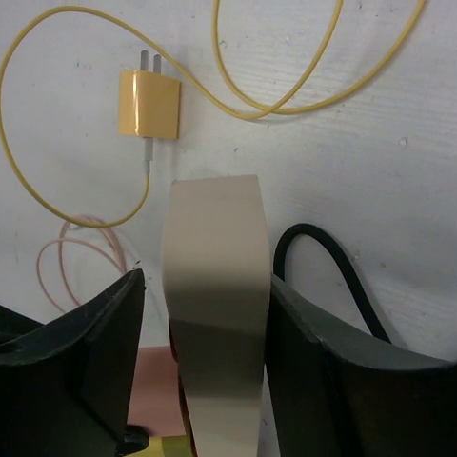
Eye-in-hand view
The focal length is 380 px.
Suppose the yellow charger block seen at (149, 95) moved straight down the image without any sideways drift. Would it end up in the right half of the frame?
no

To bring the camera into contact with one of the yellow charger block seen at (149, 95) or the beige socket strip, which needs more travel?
the yellow charger block

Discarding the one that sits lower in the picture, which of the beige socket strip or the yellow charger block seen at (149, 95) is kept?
the yellow charger block

